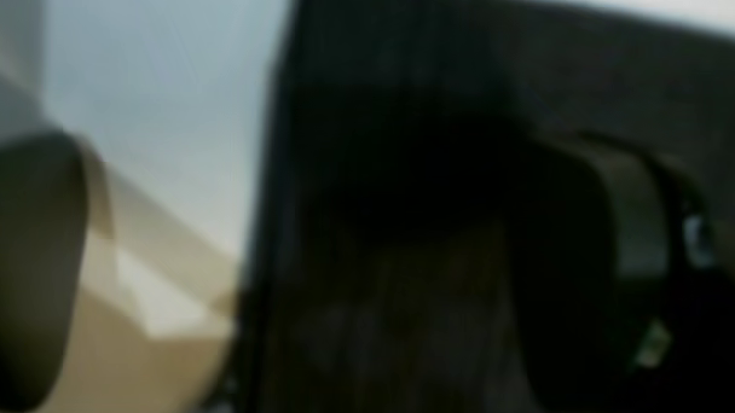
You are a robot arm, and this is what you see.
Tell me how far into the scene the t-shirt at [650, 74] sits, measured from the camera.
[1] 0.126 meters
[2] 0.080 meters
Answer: [1] 0.126 meters
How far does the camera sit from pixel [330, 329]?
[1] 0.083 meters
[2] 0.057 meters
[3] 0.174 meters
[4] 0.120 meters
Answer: [4] 0.120 meters
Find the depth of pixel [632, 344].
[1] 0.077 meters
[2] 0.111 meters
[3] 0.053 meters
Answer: [1] 0.077 meters
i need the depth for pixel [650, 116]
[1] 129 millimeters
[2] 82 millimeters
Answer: [1] 129 millimeters
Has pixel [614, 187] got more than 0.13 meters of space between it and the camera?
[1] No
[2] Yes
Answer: [1] No
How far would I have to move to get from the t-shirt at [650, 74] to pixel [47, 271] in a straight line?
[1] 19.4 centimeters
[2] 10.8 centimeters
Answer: [2] 10.8 centimeters
